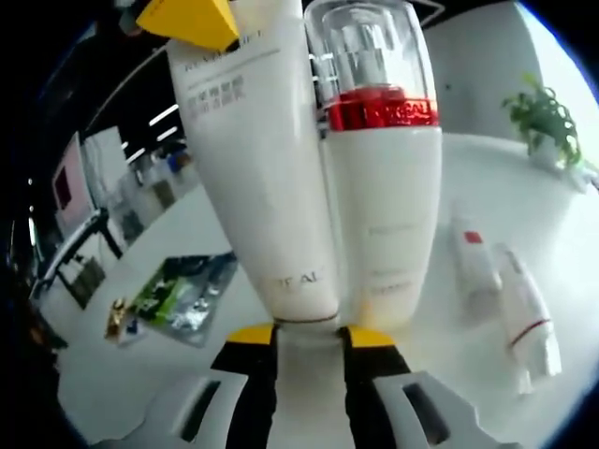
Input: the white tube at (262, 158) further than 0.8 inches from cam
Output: yes
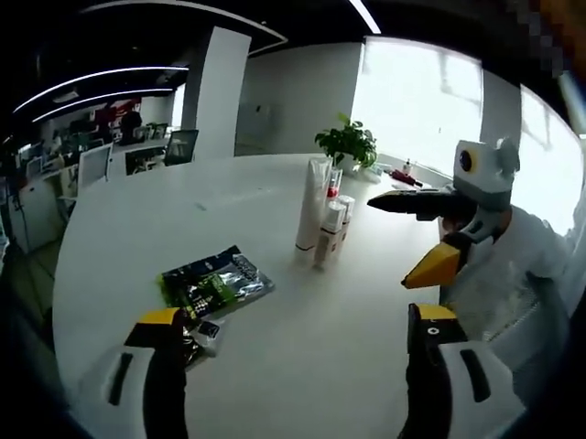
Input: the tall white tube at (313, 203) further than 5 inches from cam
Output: yes
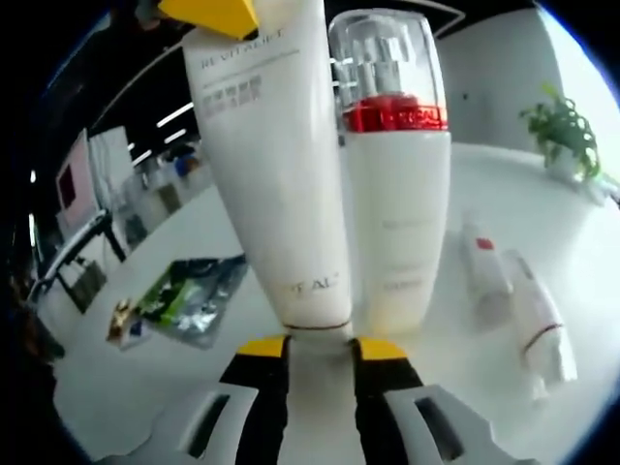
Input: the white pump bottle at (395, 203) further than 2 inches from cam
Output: yes
